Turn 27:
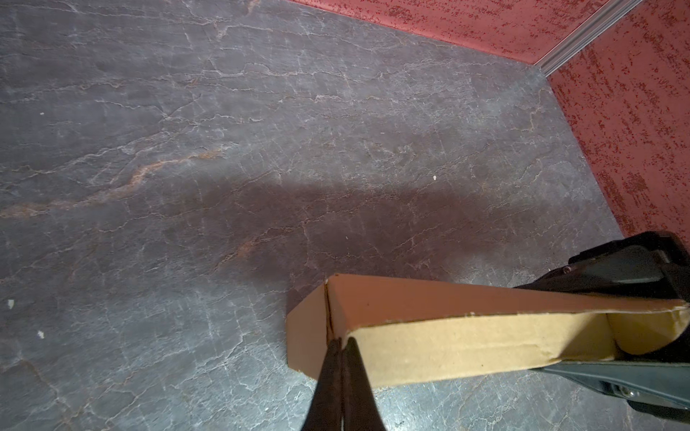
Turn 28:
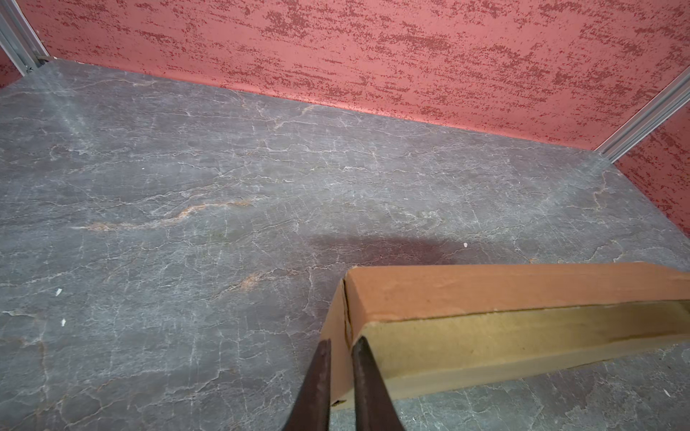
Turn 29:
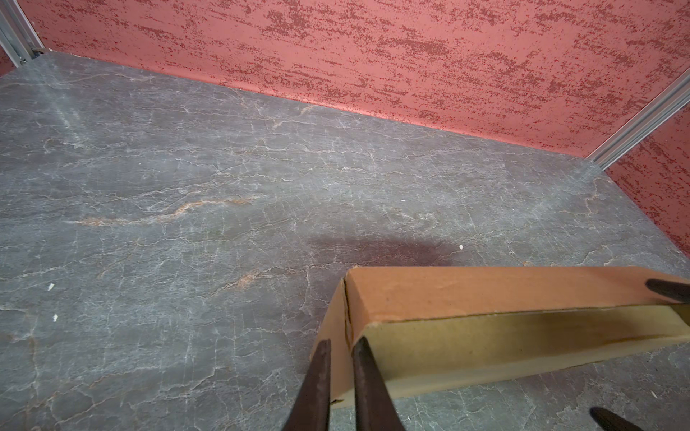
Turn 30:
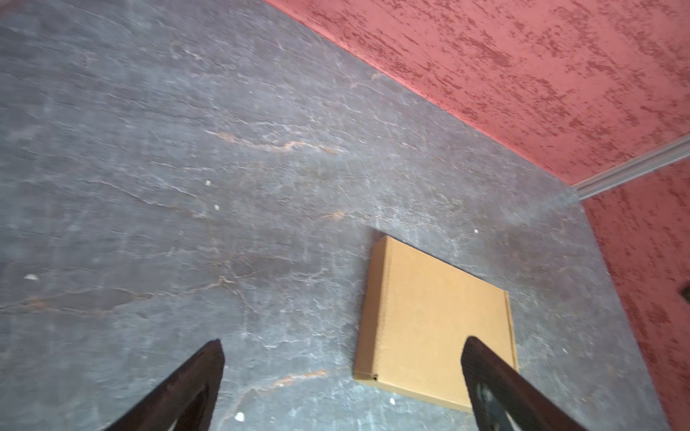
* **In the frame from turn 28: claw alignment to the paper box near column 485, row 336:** 2.3 inches to the right and 0.1 inches up
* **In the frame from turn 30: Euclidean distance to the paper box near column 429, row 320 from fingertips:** 8.3 inches
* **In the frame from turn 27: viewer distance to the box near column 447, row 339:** 4.6 inches
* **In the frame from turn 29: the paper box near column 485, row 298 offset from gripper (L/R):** 2.5 inches to the right
